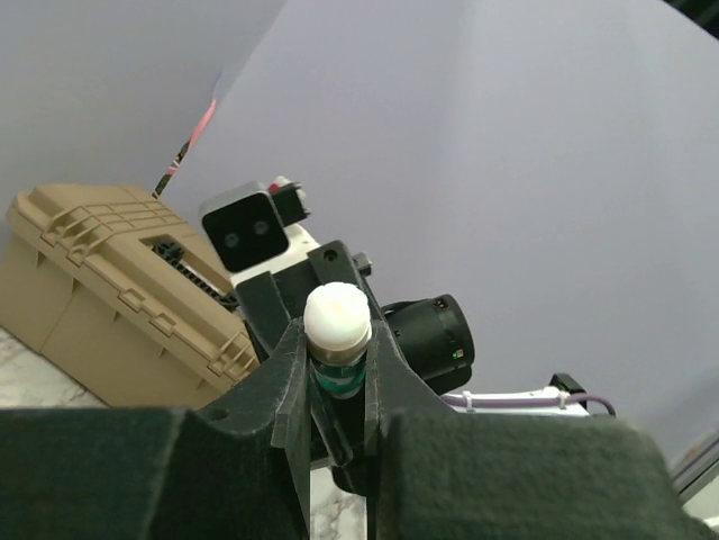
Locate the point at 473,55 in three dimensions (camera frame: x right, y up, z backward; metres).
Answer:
(0.184, 0.366, -0.729)

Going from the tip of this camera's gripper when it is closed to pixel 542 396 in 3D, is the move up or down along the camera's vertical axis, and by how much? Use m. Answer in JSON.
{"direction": "down", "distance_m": 0.096}

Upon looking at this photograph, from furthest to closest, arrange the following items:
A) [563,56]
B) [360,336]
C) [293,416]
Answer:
[563,56] → [360,336] → [293,416]

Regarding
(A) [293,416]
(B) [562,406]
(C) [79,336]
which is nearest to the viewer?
(A) [293,416]

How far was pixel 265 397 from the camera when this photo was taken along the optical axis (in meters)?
0.08

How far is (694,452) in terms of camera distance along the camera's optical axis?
0.72 m

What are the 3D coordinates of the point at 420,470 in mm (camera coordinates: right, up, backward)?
(4, -15, -33)

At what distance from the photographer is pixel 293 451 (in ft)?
0.25

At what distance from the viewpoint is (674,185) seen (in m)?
0.68

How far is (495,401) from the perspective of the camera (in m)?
0.40

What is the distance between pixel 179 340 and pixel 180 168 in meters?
0.47

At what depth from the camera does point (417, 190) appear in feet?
2.54

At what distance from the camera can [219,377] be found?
1.799ft

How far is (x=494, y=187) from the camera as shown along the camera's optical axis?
745mm

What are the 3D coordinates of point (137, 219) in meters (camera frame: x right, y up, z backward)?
(-0.325, 0.080, -0.630)

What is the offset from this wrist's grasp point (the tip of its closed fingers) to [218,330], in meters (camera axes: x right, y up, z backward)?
(-0.177, -0.051, -0.410)

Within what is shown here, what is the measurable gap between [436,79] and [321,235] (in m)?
0.34

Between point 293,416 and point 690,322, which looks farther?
point 690,322

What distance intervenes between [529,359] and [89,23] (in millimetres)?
818

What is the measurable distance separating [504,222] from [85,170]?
701 millimetres

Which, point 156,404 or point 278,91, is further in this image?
point 278,91

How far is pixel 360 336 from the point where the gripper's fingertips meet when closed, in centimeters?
2.8

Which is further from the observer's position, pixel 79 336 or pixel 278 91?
pixel 278 91

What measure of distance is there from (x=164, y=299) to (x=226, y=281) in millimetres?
123

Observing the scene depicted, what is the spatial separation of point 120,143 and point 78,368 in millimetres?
375

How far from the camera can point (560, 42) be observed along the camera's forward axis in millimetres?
695

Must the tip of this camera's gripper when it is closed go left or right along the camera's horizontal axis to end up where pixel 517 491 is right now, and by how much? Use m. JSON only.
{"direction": "right", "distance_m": 0.017}
